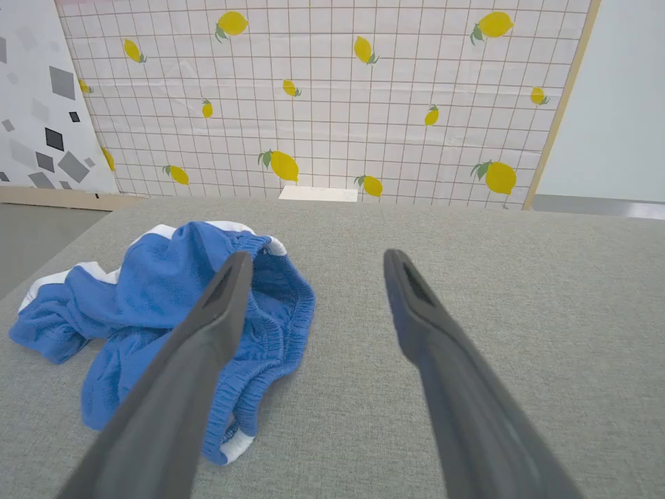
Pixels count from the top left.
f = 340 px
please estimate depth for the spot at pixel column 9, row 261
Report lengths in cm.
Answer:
~92.8 centimeters
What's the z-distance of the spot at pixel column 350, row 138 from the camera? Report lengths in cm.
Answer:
~90.2 centimeters
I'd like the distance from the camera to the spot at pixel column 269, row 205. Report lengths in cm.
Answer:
~46.4 centimeters
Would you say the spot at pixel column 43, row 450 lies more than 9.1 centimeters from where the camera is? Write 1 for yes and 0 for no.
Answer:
1
